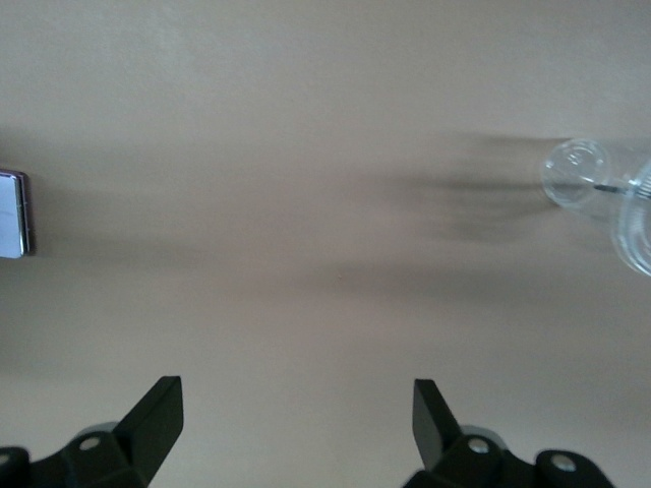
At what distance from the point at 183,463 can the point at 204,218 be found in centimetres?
33.1

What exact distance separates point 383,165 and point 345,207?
5.5 cm

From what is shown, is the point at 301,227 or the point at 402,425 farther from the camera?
the point at 402,425

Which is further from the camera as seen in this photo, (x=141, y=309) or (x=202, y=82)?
(x=141, y=309)

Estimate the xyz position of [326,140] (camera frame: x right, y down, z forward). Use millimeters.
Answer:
(-2, -97, 364)

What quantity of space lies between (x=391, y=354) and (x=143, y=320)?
27.6cm

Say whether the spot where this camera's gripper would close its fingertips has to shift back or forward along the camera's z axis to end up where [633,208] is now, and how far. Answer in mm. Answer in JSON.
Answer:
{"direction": "forward", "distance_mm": 73}

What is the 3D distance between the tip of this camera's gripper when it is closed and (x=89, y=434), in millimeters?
77

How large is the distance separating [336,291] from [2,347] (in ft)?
1.27

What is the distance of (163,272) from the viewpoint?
1.349 feet

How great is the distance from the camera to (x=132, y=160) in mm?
373

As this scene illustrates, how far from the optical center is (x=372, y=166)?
371 mm

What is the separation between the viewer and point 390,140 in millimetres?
363

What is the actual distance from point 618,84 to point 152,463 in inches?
17.24

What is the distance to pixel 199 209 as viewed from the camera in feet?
1.27

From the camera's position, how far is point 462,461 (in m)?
0.10

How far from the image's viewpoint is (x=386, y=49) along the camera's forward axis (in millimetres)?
338

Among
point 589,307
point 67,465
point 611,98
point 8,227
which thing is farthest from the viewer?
point 589,307

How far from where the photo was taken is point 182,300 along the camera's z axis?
0.42 metres

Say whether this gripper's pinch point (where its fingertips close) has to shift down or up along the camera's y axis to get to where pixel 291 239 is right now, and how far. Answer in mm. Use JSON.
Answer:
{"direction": "up", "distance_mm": 66}

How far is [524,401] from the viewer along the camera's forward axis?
0.46m

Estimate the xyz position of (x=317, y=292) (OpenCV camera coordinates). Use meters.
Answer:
(-0.011, 0.049, 0.415)

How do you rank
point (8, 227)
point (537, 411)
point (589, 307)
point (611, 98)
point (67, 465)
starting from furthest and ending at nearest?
1. point (537, 411)
2. point (589, 307)
3. point (8, 227)
4. point (611, 98)
5. point (67, 465)

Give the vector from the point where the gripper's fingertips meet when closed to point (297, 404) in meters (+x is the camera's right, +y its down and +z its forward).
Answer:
(-0.025, 0.128, 0.301)

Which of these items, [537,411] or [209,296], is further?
[537,411]

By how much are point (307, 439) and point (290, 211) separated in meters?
0.29

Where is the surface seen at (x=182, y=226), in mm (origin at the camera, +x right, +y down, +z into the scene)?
(-146, -19, 394)
